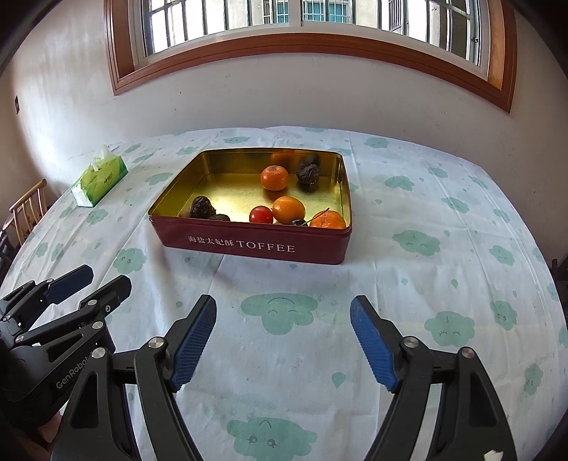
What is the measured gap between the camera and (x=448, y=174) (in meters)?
0.381

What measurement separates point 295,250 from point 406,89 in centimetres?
62.5

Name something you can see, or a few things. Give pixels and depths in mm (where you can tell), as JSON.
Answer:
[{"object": "dark wrinkly fruit", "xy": [308, 171], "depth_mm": 319}, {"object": "small red tomato", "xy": [261, 215], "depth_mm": 253}, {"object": "dark cherry", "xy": [299, 222]}, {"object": "red tin", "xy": [256, 245], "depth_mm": 226}]

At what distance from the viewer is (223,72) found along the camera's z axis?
52.7cm

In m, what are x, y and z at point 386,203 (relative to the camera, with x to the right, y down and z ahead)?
(0.157, -0.056, 0.302)

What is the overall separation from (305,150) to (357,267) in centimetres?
20.2

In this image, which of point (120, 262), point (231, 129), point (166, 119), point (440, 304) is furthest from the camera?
point (166, 119)

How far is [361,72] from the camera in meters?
0.461

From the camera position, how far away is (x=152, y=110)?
0.645m

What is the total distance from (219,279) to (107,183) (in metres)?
0.398

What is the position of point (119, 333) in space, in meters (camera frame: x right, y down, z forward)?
(-0.178, 0.101, 0.173)

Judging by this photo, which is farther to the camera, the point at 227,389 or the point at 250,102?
the point at 250,102

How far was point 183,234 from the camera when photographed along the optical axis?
23.5cm

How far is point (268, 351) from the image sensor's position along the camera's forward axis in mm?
171

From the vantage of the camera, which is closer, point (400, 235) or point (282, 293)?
point (282, 293)

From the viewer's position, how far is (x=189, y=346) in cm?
7.4

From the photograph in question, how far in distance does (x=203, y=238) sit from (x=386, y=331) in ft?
0.681

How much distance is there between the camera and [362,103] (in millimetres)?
530
